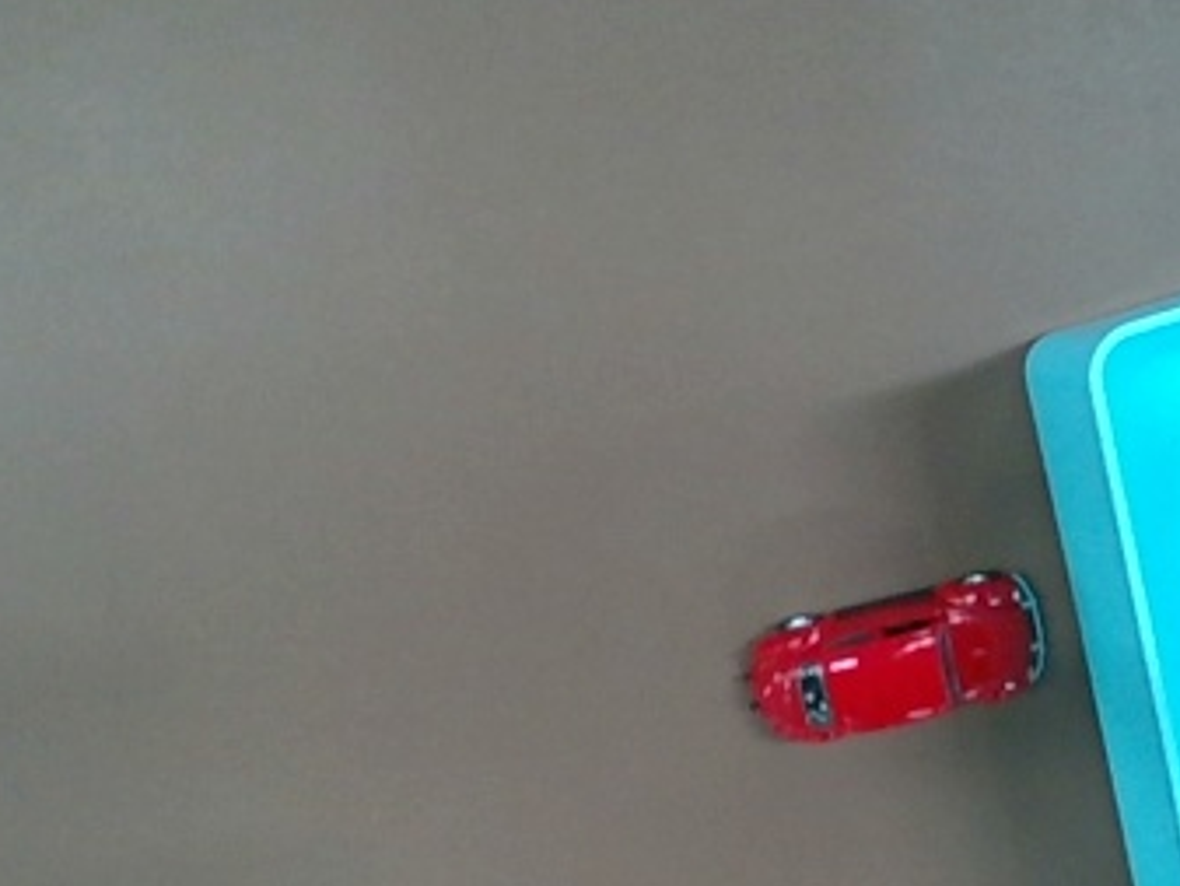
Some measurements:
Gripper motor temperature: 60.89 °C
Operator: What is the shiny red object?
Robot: It is a small toy car.
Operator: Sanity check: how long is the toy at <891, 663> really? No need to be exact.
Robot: That's around 4 inches.
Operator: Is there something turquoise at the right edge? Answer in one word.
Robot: Yes
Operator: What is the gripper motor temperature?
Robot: The gripper motor temperature is 60.89 °C.
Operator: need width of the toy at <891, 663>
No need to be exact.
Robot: 2 inches
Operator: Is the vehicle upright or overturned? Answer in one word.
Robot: Upright
